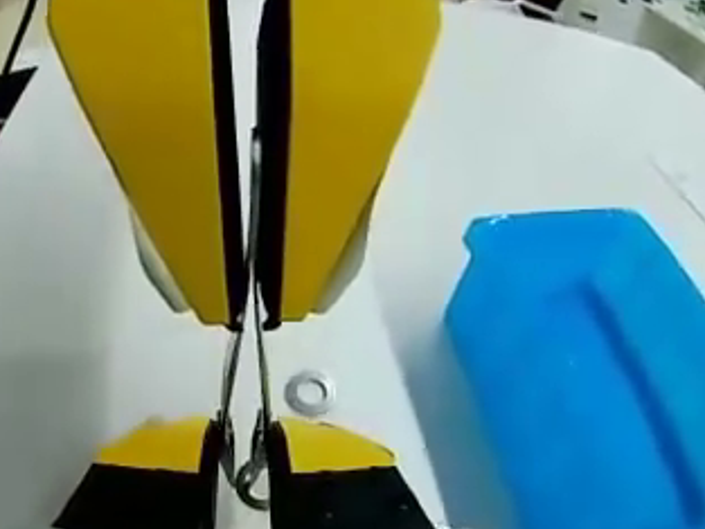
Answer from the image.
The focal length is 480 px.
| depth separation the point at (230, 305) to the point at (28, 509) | 5.5 cm |
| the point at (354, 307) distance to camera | 21.7 cm |
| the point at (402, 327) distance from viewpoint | 21.4 cm |
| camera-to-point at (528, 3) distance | 189.5 cm |
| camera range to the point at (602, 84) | 55.6 cm |
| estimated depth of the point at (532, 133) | 38.7 cm |
